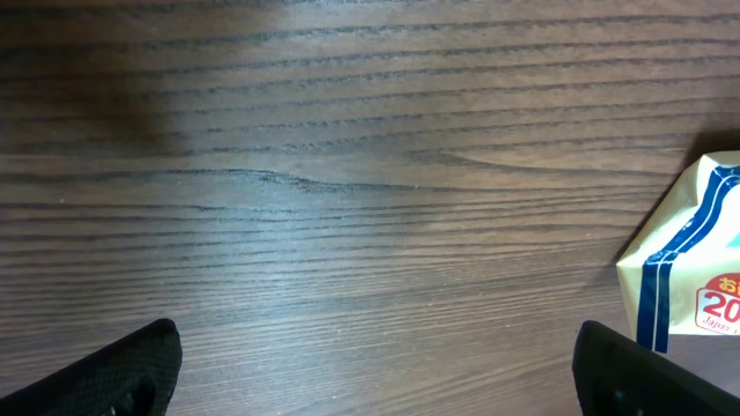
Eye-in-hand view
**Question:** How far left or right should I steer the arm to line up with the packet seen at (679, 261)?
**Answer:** Probably 16.5 cm right.

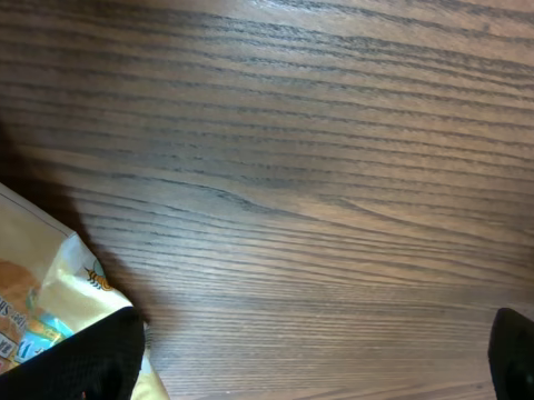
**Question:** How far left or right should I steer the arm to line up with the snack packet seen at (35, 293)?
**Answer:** Probably 10.4 cm left.

